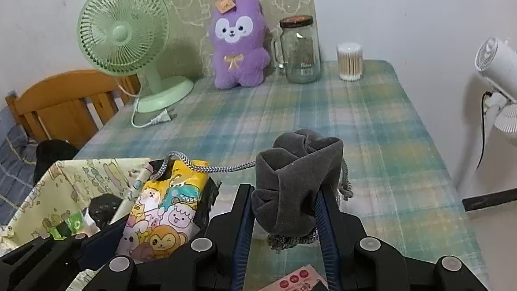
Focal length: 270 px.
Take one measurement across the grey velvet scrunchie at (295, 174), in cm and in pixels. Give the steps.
Physical size ≈ 5.2 cm
Edges: (292, 238), (302, 129)
Size in the image = √((302 - 292)² + (238 - 129)²) = 109 px
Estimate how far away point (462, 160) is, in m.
0.807
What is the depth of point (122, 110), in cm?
64.7
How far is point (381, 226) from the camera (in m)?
0.264
